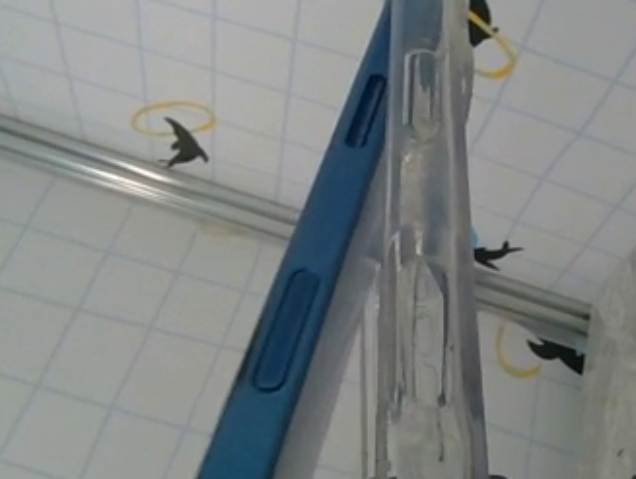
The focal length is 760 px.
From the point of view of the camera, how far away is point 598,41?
56.5cm

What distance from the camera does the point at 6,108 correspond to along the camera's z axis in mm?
884

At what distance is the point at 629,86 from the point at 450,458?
1.901ft

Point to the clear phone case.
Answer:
(424, 263)

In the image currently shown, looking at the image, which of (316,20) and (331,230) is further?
(316,20)

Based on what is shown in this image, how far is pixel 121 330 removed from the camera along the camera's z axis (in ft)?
2.673

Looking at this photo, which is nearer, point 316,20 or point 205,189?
point 316,20

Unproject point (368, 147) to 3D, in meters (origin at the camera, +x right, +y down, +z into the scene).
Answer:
(0.008, -0.015, 0.123)

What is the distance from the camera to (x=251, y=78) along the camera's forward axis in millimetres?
726

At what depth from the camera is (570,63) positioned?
59.1 centimetres

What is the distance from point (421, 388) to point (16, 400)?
2.481ft

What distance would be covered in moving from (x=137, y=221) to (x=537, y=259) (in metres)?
0.446

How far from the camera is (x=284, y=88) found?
0.723 m

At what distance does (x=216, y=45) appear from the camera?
70.5cm

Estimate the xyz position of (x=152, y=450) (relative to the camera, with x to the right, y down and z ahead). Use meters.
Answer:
(-0.156, 0.203, 0.756)

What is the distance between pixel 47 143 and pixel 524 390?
0.595 meters

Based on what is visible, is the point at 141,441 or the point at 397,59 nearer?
the point at 397,59

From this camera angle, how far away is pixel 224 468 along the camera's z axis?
9.8cm
